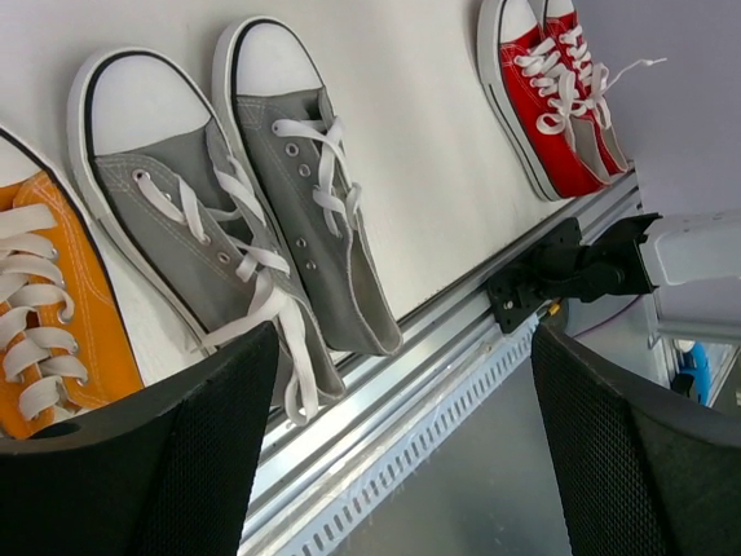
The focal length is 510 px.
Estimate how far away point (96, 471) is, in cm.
6.1
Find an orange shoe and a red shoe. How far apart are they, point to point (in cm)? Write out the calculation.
Orange shoe: pixel (67, 360), depth ~ 24.0 cm
Red shoe: pixel (526, 82), depth ~ 54.7 cm
Difference across the image ~ 37.9 cm
Depth difference = 54.7 - 24.0 = 30.7 cm
Distance = sqrt(difference across the image**2 + depth difference**2) = sqrt(37.9**2 + 30.7**2) = 48.8 cm
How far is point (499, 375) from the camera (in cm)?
57.9
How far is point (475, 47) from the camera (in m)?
0.545
